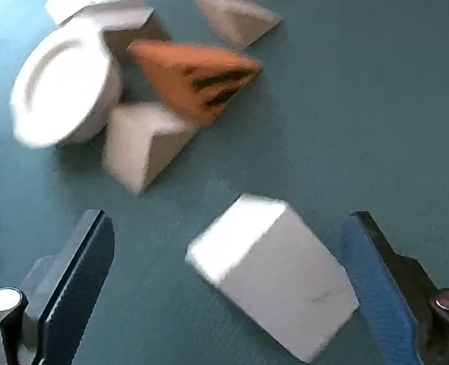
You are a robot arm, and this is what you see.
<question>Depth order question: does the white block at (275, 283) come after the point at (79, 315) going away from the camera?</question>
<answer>yes</answer>
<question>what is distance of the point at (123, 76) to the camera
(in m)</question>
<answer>Estimated at 0.211 metres.</answer>
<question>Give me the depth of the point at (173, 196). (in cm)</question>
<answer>Approximately 16.1 centimetres.</answer>
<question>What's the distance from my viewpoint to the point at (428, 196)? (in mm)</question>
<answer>Around 129 millimetres.</answer>
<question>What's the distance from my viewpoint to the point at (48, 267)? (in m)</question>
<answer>0.085 metres, roughly.</answer>
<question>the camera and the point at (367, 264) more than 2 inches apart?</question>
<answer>yes</answer>
